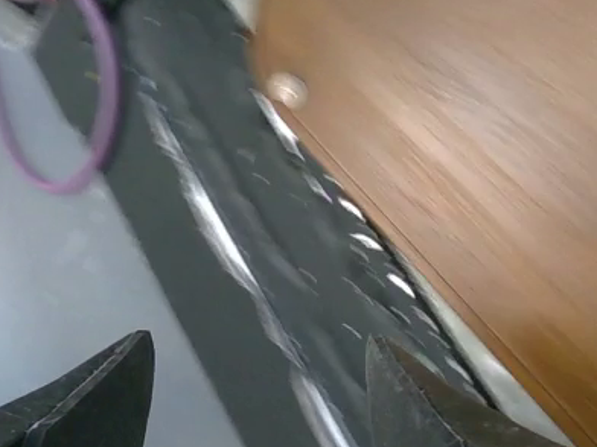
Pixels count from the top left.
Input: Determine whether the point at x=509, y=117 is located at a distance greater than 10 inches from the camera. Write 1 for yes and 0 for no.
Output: 0
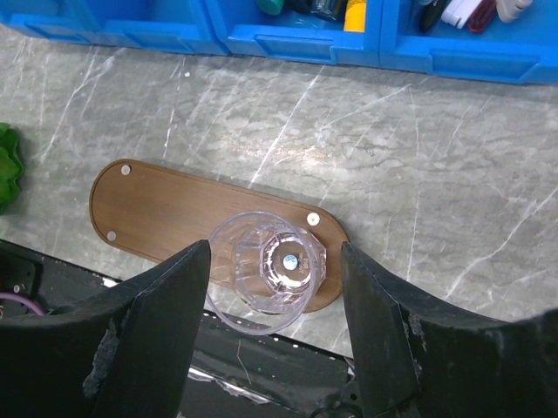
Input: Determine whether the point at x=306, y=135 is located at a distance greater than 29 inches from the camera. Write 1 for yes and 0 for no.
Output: 0
